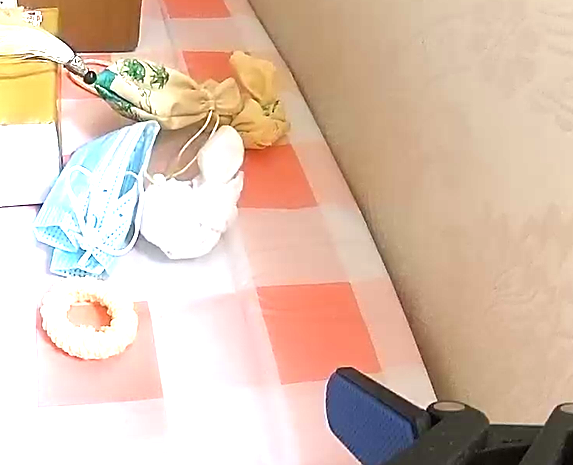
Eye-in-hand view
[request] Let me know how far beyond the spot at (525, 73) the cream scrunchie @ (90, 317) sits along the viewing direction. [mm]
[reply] Approx. 37 mm
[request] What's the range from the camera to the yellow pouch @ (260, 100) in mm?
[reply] Approx. 370 mm
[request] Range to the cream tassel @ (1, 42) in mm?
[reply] Approx. 285 mm
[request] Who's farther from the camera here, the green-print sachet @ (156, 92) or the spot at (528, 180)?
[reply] The green-print sachet @ (156, 92)
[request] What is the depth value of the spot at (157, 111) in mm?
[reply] Approx. 309 mm
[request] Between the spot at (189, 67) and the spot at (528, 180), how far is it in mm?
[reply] Approx. 276 mm
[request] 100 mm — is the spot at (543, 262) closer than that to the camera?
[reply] No
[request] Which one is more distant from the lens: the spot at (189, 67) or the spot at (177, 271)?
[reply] The spot at (189, 67)
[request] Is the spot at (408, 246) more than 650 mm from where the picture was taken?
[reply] No
